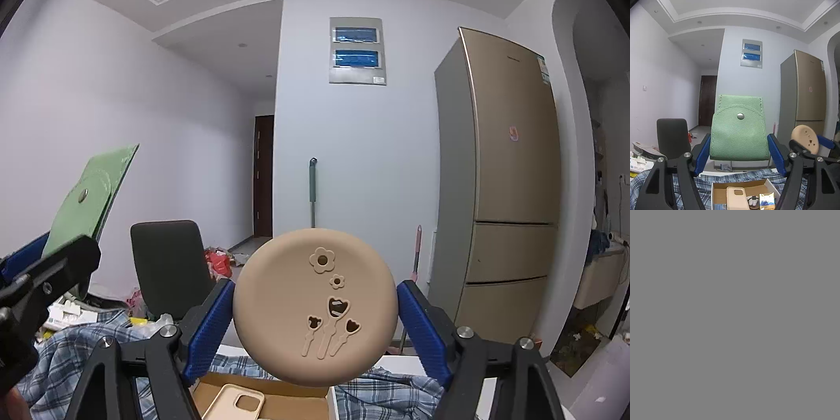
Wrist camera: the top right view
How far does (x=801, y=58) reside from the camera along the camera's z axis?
0.870 metres

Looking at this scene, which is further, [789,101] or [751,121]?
[789,101]

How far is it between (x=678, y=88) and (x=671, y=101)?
0.434 metres

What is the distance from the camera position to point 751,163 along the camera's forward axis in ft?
4.491

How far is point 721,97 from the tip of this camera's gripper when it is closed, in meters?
0.061

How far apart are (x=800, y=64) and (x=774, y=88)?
0.569 metres

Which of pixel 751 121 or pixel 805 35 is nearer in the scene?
pixel 751 121

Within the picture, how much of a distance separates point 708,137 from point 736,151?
3.6cm

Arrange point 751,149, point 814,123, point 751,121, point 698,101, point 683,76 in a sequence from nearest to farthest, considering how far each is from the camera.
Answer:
point 751,149
point 751,121
point 814,123
point 683,76
point 698,101

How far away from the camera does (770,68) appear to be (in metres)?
1.383

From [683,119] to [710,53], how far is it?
233.1cm

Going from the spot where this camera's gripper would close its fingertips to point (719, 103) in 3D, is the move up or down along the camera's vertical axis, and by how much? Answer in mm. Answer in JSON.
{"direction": "up", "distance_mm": 41}

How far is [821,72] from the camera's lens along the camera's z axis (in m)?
0.863

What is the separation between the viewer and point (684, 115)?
9.360 feet

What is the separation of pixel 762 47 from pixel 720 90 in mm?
973

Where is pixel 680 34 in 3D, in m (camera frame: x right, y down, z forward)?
(-1.137, -1.449, 1.408)

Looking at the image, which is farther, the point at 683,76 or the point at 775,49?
the point at 683,76

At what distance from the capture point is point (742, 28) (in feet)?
4.527

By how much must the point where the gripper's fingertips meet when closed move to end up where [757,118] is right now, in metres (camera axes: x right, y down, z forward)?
(0.024, -0.022, 0.002)

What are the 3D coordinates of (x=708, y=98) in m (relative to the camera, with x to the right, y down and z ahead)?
(-1.088, -0.264, 4.070)

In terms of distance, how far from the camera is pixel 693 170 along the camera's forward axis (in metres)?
0.062

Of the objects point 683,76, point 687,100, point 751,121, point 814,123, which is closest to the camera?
point 751,121

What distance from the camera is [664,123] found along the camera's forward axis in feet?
2.590

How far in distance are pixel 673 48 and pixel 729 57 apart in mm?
1566

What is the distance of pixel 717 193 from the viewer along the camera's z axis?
0.887 feet

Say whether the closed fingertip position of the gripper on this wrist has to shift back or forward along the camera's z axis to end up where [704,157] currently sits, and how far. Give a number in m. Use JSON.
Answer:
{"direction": "back", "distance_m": 0.046}

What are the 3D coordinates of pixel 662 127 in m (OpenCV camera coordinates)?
(-0.726, 0.214, 0.774)
